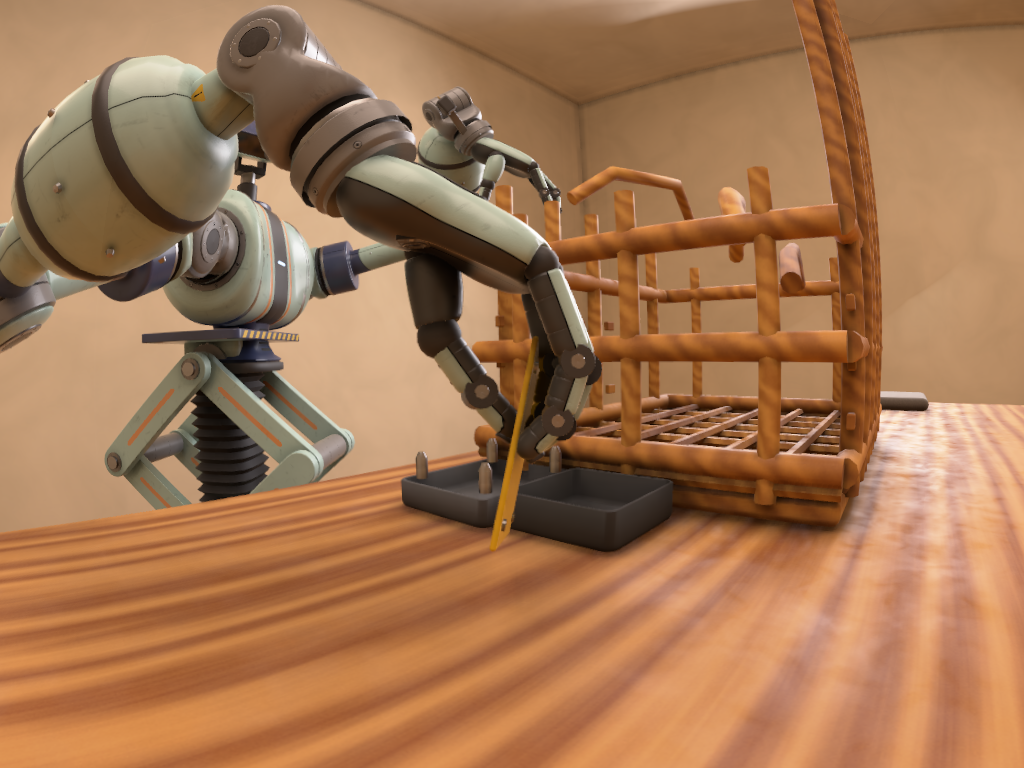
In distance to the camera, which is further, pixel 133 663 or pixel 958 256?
pixel 958 256

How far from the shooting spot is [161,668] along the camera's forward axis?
198mm

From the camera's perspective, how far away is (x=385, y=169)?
212 mm

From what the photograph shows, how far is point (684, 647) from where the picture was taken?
0.775 feet

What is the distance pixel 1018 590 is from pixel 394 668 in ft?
1.224

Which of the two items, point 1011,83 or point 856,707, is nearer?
point 856,707

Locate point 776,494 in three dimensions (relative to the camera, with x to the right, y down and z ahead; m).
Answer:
(0.218, 0.091, 0.396)

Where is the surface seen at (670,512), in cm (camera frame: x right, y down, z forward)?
(13.8, 11.2, 44.1)

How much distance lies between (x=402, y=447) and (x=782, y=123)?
9.206 feet

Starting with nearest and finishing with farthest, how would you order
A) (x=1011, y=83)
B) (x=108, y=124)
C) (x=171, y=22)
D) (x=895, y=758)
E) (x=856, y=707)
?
(x=895, y=758) → (x=856, y=707) → (x=108, y=124) → (x=171, y=22) → (x=1011, y=83)

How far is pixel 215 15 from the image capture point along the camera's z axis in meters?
1.620

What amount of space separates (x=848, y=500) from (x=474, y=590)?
0.375 m

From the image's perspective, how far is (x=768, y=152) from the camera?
2.687 m

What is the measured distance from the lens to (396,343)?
2456 mm

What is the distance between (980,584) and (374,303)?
2371mm

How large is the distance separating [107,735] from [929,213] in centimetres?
325.3

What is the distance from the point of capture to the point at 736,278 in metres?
2.915

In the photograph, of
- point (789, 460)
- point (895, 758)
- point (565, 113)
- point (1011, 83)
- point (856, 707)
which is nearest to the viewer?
point (895, 758)

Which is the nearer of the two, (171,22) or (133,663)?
(133,663)

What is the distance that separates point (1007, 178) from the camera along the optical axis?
1.761m

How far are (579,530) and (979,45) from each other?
3.468 metres

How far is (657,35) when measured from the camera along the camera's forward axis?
99.77 inches

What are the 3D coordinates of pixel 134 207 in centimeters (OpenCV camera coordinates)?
(-19.2, -9.0, 21.3)
